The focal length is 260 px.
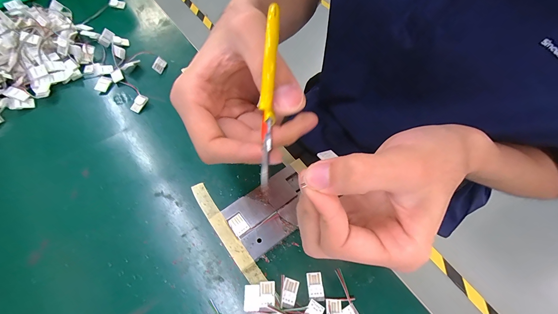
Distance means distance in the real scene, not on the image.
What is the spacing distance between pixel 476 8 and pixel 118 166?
0.340m

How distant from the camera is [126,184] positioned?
9.30 inches

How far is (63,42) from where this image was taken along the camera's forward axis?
0.292m

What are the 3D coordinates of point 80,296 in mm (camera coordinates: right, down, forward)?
(-147, 104, 190)

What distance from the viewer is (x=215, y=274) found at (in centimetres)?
20.2

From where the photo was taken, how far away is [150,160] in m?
0.249

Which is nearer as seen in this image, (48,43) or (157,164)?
(157,164)

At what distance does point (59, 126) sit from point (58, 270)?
5.92 inches

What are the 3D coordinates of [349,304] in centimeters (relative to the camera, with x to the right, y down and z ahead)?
(5.3, 11.1, 19.3)

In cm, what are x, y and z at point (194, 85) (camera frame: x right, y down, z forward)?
(-5.3, -4.5, 16.1)

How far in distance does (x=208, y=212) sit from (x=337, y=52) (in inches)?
10.09

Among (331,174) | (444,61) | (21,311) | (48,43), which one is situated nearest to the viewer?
(331,174)

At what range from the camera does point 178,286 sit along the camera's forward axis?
19.6 cm

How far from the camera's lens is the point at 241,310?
0.620 ft

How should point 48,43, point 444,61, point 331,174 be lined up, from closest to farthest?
point 331,174 < point 444,61 < point 48,43

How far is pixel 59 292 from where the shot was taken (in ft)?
0.628

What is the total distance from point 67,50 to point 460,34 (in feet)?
1.354

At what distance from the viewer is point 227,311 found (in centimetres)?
18.9

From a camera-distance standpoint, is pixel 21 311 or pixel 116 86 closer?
pixel 21 311

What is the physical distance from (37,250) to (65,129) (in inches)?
4.83

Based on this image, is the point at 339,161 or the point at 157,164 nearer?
the point at 339,161

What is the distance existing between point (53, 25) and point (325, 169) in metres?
0.368

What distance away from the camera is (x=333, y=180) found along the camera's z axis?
128 millimetres
